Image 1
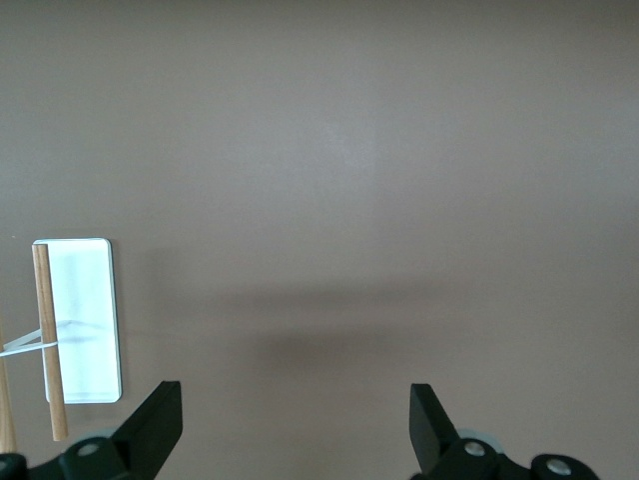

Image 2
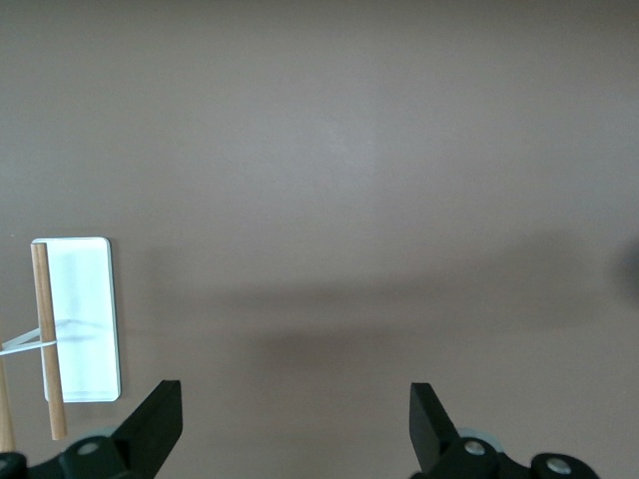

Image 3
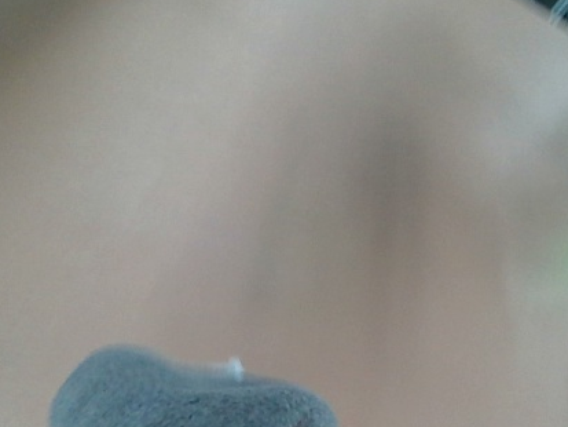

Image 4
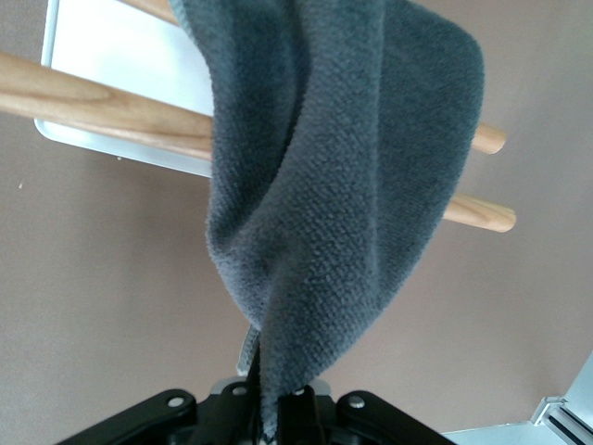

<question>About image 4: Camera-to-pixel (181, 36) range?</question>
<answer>215 millimetres</answer>
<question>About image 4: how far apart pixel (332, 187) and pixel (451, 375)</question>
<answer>441 millimetres</answer>
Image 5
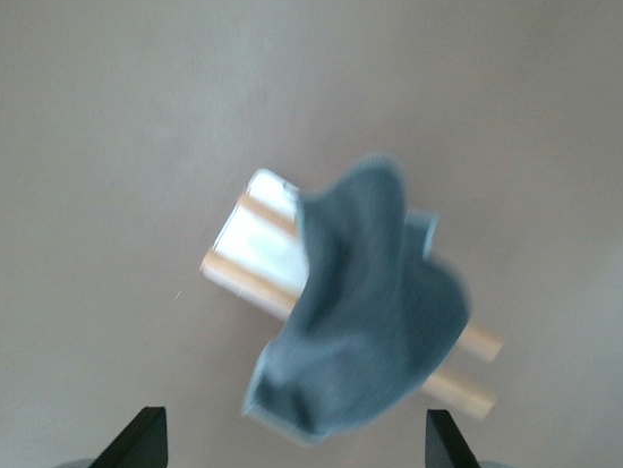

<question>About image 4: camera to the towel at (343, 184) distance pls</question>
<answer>107 millimetres</answer>
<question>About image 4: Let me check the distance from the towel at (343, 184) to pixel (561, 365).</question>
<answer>646 millimetres</answer>
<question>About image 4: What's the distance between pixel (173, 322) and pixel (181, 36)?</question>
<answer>203 millimetres</answer>
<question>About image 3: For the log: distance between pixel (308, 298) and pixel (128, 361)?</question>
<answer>355 millimetres</answer>
